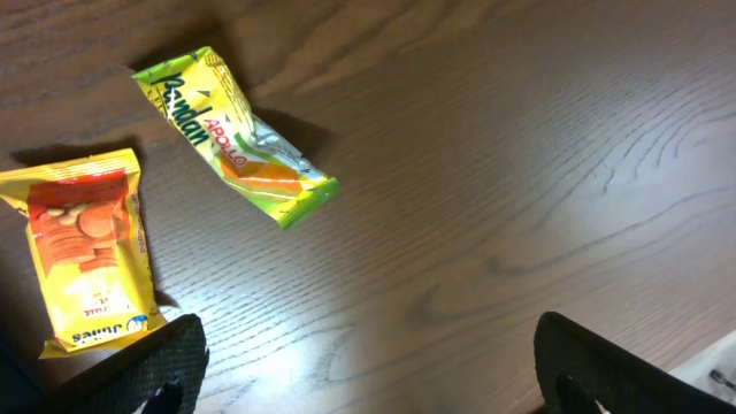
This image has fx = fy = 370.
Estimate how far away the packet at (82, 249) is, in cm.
21.3
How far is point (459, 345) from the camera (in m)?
0.334
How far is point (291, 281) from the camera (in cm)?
27.2
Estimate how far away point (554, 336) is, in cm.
8.4
